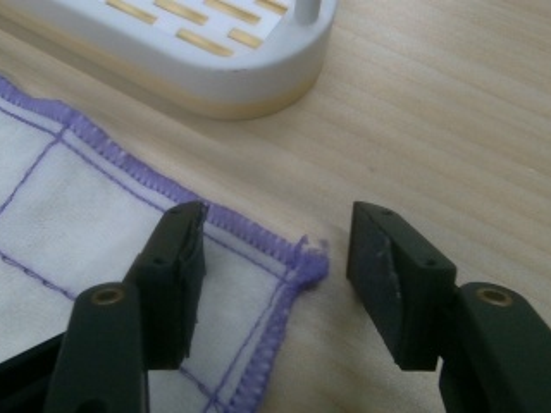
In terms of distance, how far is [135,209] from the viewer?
11.5cm

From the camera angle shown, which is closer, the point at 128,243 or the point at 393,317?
the point at 393,317

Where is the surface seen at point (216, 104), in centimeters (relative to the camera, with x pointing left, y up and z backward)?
(1.9, 3.3, -12.0)

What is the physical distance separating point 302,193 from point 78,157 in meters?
0.07

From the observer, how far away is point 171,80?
118 mm

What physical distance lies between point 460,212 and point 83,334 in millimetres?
111

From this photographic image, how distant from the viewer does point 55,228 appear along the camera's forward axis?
0.363 ft

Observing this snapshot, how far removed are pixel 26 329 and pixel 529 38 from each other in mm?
201

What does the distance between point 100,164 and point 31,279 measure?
41 mm

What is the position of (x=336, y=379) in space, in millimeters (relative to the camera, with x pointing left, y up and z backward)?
(-16, -46, -101)

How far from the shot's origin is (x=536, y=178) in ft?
0.42

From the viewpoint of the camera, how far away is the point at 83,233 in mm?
111

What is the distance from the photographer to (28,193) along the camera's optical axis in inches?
4.49

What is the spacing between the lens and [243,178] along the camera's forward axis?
0.12m

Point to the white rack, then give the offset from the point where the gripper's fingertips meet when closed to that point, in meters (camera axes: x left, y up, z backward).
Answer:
(222,59), offset (0.014, 0.052, 0.005)

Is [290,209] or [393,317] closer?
[393,317]

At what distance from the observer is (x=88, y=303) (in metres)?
0.06
